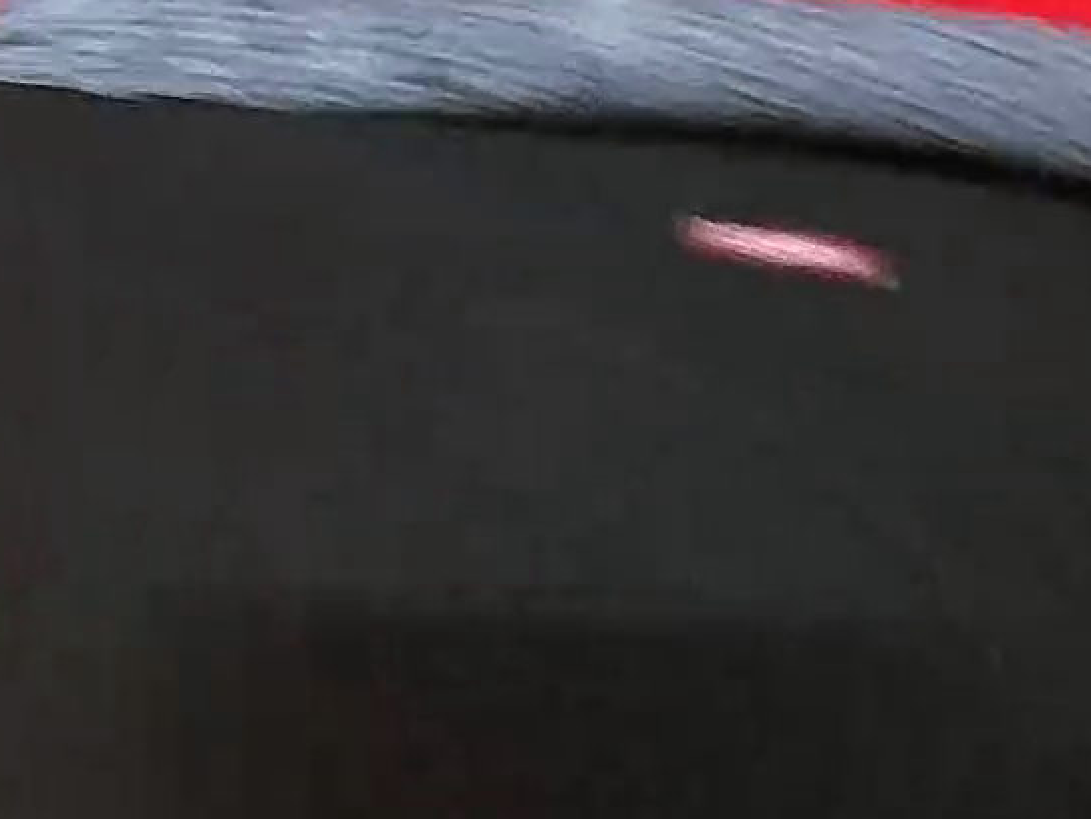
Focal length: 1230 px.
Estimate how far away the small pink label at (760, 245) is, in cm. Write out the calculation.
Real size ≈ 3.6 cm
Edges: (677, 230), (898, 270)
Size in the image = sqrt((898 - 677)^2 + (270 - 230)^2) = 225 px
Depth = focal length * real size / size in the image = 1230 * 3.6 / 225 = 19.7 cm
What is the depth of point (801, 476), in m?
0.177
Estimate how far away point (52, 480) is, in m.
0.170
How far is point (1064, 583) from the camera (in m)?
0.174
